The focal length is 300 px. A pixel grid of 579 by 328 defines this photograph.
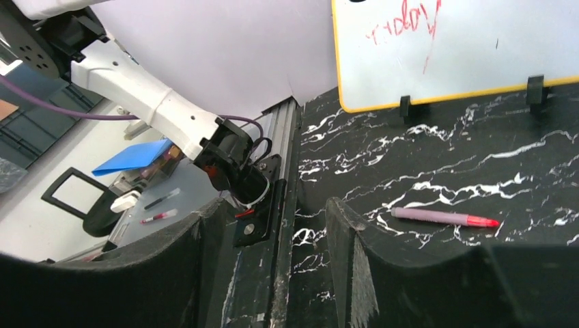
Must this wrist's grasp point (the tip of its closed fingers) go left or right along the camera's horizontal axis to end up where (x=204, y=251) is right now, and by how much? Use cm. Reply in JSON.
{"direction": "left", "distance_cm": 2.4}

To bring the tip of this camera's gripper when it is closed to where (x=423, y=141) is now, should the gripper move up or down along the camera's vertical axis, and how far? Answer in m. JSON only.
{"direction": "up", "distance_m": 0.052}

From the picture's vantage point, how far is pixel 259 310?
0.367 meters

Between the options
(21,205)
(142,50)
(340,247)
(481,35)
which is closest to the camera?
(340,247)

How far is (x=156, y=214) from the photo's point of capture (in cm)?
73.0

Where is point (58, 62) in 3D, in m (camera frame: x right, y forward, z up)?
(-0.287, 0.363, 0.129)

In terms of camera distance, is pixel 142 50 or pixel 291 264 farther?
pixel 142 50

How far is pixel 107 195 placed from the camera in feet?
4.267

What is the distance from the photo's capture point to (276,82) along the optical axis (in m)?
0.717

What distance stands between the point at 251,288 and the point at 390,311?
368 millimetres

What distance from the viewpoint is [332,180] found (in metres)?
0.457

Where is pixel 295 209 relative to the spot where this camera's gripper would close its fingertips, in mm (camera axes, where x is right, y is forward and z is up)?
(16, 309, -48)

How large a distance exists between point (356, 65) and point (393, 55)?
0.227 ft

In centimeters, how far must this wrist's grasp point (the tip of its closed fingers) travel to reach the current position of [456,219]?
23.4

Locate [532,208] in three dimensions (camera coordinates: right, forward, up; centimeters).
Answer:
(22.6, 27.3, -3.9)

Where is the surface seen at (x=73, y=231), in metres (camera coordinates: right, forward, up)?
(-1.375, 1.859, -0.412)

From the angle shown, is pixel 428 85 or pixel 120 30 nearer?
pixel 428 85

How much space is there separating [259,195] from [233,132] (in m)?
0.117

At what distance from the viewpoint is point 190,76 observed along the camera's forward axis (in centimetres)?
72.6

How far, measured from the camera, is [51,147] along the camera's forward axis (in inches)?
81.51

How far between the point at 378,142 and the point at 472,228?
0.197m

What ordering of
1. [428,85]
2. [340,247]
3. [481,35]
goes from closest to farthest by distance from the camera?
[340,247] < [481,35] < [428,85]

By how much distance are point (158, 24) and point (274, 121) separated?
0.333 metres

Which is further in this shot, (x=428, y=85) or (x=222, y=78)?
(x=222, y=78)

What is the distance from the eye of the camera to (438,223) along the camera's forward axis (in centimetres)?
31.6

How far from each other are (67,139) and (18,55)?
7.232 feet

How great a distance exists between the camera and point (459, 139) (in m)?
0.373
